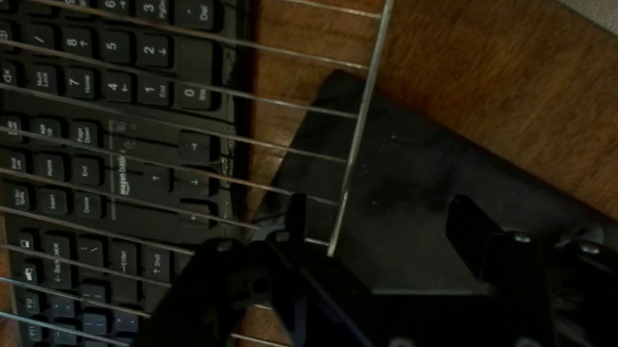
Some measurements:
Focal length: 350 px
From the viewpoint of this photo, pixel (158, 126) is 183 millimeters away.
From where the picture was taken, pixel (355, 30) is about 179 millimeters away.
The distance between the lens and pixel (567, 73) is 170 millimeters.
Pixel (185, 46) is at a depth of 172 millimeters.
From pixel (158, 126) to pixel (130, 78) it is 26 millimeters.
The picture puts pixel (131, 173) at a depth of 190 millimeters.
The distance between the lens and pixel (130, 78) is 176 millimeters.
